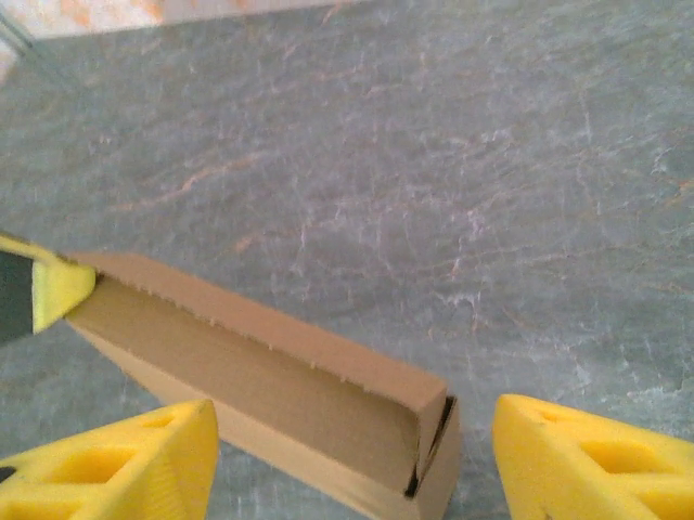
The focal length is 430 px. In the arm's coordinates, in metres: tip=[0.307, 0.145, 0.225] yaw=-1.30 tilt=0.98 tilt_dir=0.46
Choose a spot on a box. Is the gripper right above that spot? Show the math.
Box: pixel (358, 423)
Where the gripper would land: (407, 443)
Offset right in the image: about -0.019 m
Offset up in the image: about 0.007 m
Image right, in the arm's axes = (cos(yaw), sin(yaw)) = (cos(-1.30), sin(-1.30)) = (0.267, -0.964)
Image up, in the arm's axes = (-sin(yaw), cos(yaw)) = (0.964, 0.267)
Move = offset right * image right + offset up * image up = -0.019 * (0.267, -0.964) + 0.007 * (0.964, 0.267) = (0.002, 0.020) m
Goal = tip + move = (0.307, 0.145) + (0.002, 0.020) = (0.309, 0.165) m
Distance to move = sqrt(0.002^2 + 0.020^2) = 0.02010 m
Lined up (within 0.02 m)? 0.02010 >= 0.02, so no
